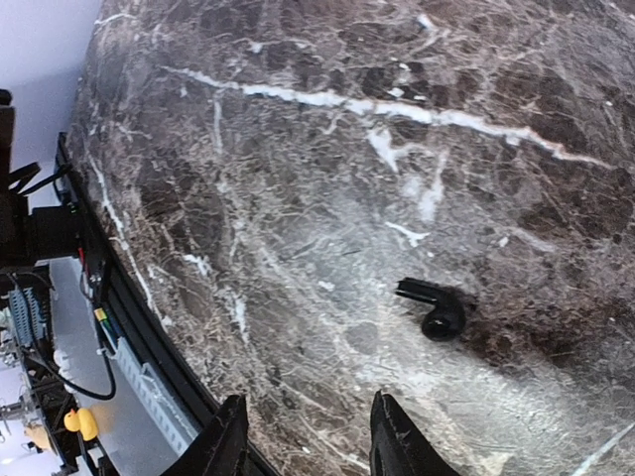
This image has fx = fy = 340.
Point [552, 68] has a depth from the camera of 3.4 inches.
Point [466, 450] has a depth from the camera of 4.6 inches.
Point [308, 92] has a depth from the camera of 5.8 inches.
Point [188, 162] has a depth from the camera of 8.3 inches.
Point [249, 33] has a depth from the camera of 6.6 inches.
